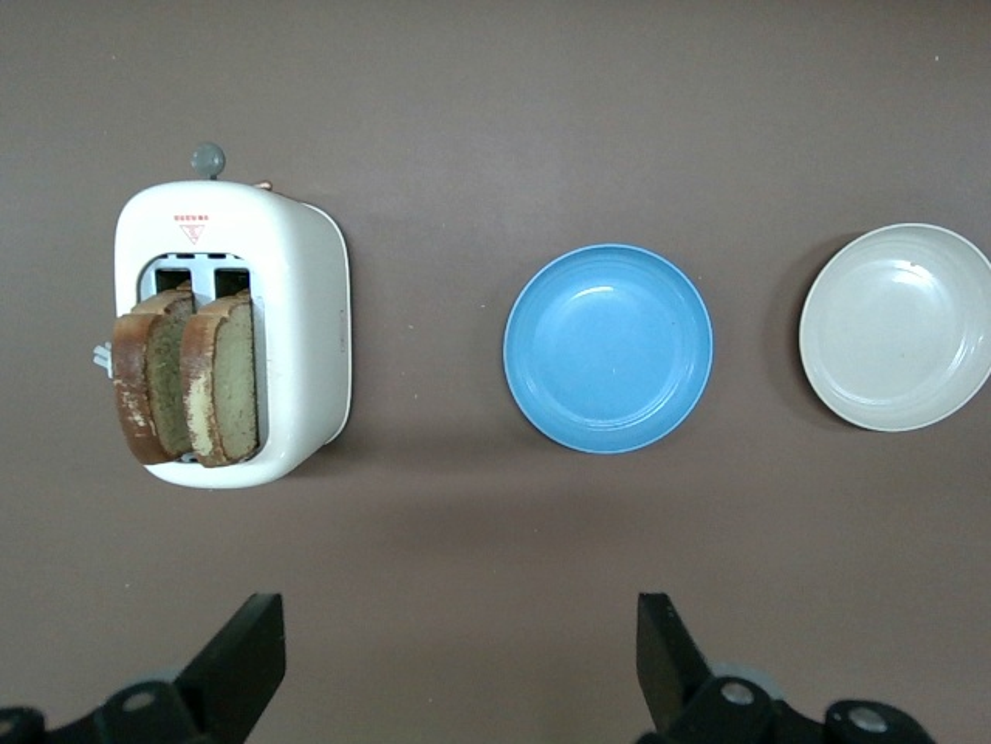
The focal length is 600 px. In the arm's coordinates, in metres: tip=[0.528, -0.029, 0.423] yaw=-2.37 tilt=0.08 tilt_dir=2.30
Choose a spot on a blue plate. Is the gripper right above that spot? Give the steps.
Blue plate: pixel (607, 352)
Where the gripper would land: (491, 366)
Error right in the image: about 0.114 m
Error up in the image: about 0.014 m
Image right, in the arm's axes = (cos(yaw), sin(yaw)) = (cos(-2.37), sin(-2.37)) = (-0.717, -0.697)
Image up, in the arm's axes = (-sin(yaw), cos(yaw)) = (0.697, -0.717)
Move = error right * image right + error up * image up = 0.114 * (-0.717, -0.697) + 0.014 * (0.697, -0.717) = (-0.072, -0.089) m
Target = tip + move = (0.528, -0.029) + (-0.072, -0.089) = (0.456, -0.118) m
Distance to move = sqrt((-0.072)^2 + (-0.089)^2) = 0.114 m
Lined up (within 0.02 m)? 0.114 >= 0.02, so no
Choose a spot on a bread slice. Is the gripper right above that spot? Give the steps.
Bread slice: pixel (146, 344)
Where the gripper would land: (491, 366)
Error right in the image: about -0.203 m
Error up in the image: about 0.052 m
Image right, in the arm's axes = (cos(yaw), sin(yaw)) = (cos(-2.37), sin(-2.37)) = (-0.717, -0.697)
Image up, in the arm's axes = (-sin(yaw), cos(yaw)) = (0.697, -0.717)
Move = error right * image right + error up * image up = -0.203 * (-0.717, -0.697) + 0.052 * (0.697, -0.717) = (0.182, 0.104) m
Target = tip + move = (0.528, -0.029) + (0.182, 0.104) = (0.710, 0.075) m
Distance to move = sqrt(0.182^2 + 0.104^2) = 0.210 m
Lined up (within 0.02 m)? 0.210 >= 0.02, so no
